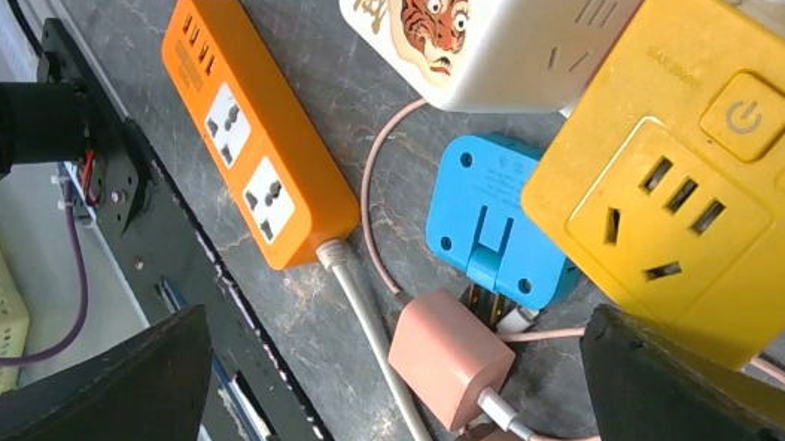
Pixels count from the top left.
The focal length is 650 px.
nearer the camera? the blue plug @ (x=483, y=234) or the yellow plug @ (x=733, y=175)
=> The yellow plug is nearer the lens.
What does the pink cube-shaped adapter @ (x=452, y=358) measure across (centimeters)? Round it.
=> Close to 4 centimeters.
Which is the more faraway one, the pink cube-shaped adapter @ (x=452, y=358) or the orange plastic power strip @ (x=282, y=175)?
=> The orange plastic power strip is farther.
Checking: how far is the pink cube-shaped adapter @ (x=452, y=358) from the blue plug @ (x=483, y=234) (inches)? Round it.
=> It's about 2 inches.
